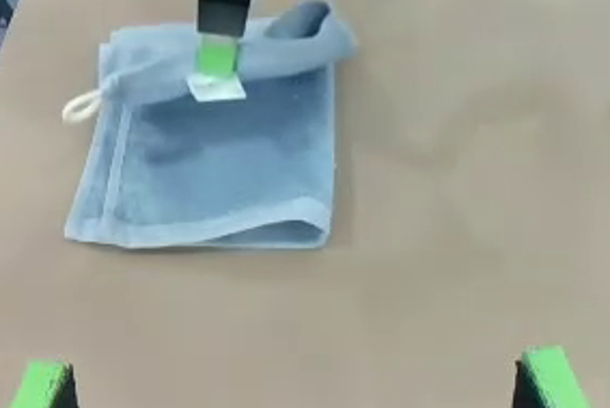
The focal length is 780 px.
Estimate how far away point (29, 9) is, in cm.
65.9
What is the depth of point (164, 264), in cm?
49.3
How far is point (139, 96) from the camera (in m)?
0.578
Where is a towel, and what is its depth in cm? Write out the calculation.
Pixel: (184, 173)
Edges: (99, 108), (332, 139)
Size in pixels = √((332 - 99)² + (139 - 108)²) = 235 px
True size ≈ 17.8 cm
Distance = focal length × true size / size in pixels = 780 × 17.8 / 235 = 59.1 cm
